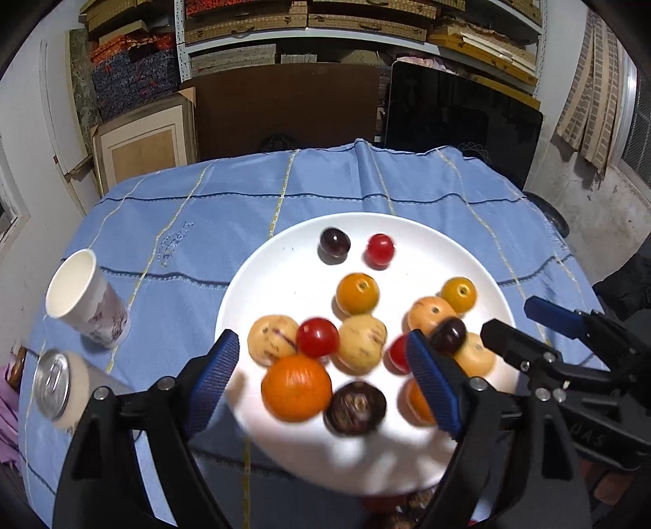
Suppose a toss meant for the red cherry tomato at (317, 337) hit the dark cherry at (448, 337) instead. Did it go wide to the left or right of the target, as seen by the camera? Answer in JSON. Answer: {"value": "right"}
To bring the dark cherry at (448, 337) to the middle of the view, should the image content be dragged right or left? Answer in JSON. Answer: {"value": "left"}
